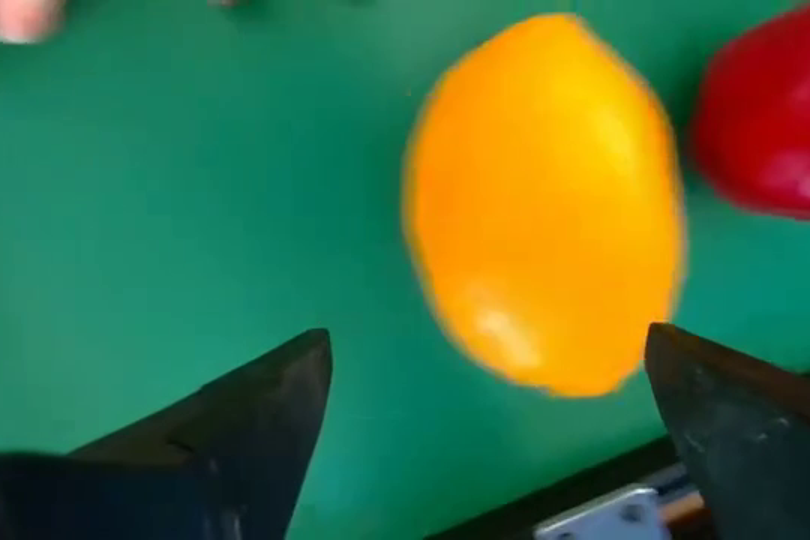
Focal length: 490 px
To put a marker next to the orange oval fruit at (543,203) on the side farthest from the red round fruit at (809,108), should it go on the left or right of the orange oval fruit at (543,203) in the photo?
left
As the camera sees it, are both 'the gripper isn't left of the red round fruit at (809,108)' and 'the red round fruit at (809,108) isn't right of the gripper' true?
no
To crop the red round fruit at (809,108) out of the photo while keeping the orange oval fruit at (543,203), which edge should you trim from: top or bottom?
top
If the image is revealed gradually from the bottom up, which of the orange oval fruit at (543,203) or the red round fruit at (809,108) appears last?
the red round fruit
